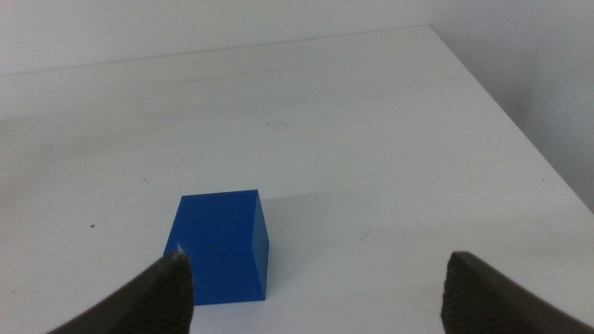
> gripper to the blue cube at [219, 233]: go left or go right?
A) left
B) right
A) left
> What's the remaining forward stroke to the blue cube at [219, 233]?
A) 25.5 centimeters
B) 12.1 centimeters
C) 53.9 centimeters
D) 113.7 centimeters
B) 12.1 centimeters
